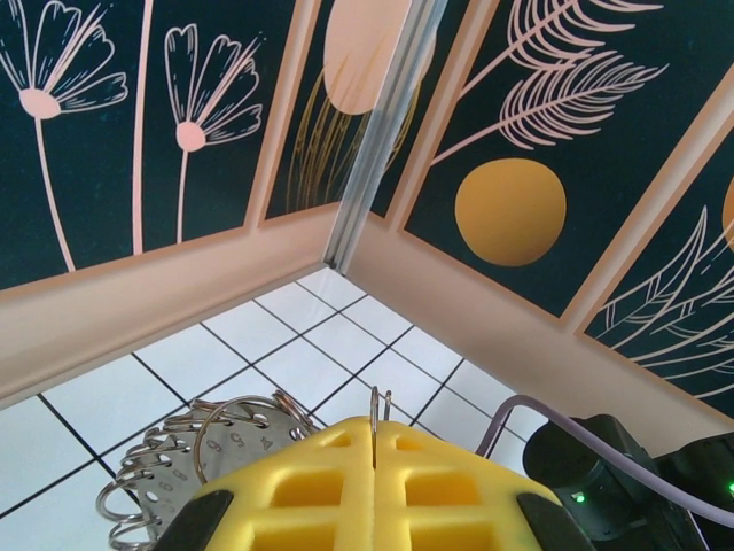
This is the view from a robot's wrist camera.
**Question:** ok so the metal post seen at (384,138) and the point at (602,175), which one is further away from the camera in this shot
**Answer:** metal post seen at (384,138)

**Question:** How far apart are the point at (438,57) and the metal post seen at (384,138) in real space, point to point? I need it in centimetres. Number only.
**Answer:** 15.2

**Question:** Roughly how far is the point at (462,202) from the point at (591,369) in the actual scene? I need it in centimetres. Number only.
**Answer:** 34.4

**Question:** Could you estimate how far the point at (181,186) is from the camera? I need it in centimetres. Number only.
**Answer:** 50.4

